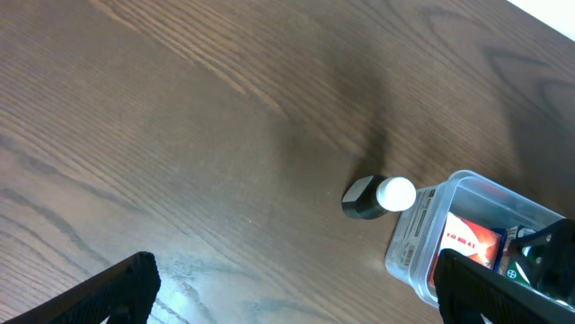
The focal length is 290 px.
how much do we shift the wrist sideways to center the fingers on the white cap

0.094 m right

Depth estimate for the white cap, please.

0.257 m

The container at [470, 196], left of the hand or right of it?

Right

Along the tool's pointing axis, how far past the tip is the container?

0.199 m

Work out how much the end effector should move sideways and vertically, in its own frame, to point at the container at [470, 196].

0.198 m right / 0.102 m down

